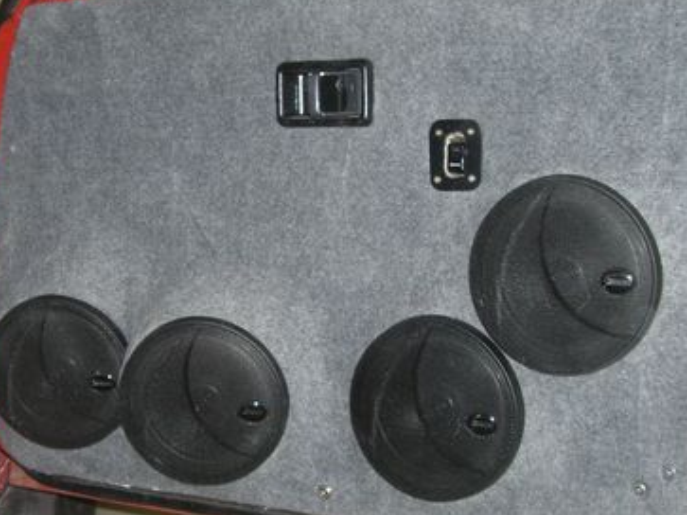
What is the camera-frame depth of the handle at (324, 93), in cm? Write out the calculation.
Edges: (275, 93), (373, 93)
Real size across the line of sight ≈ 9.8 cm
Size in the image = 373 - 275 = 98 px
Focal length ≈ 1330 px
Distance from the camera = focal length × real size / size in the image = 1330 × 9.8 / 98 = 133.0 cm
